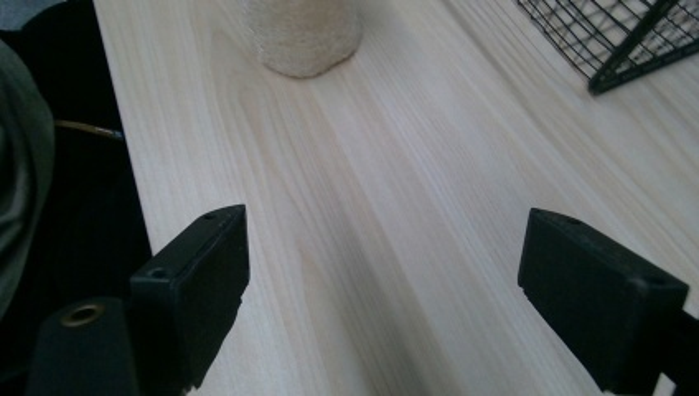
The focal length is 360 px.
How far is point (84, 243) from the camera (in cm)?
27.2
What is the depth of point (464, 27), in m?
0.214
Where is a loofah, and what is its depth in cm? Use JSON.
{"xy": [307, 30], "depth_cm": 18.2}
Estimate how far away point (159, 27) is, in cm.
23.1
